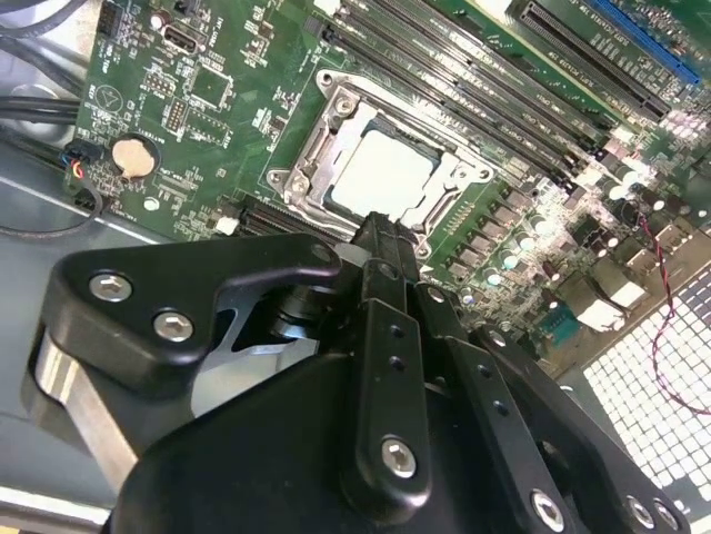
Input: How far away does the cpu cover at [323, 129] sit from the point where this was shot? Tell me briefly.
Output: 209 millimeters or so.
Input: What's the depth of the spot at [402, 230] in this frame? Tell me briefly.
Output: 156 millimeters or so.
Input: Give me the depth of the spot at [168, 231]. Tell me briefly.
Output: 247 millimeters or so.
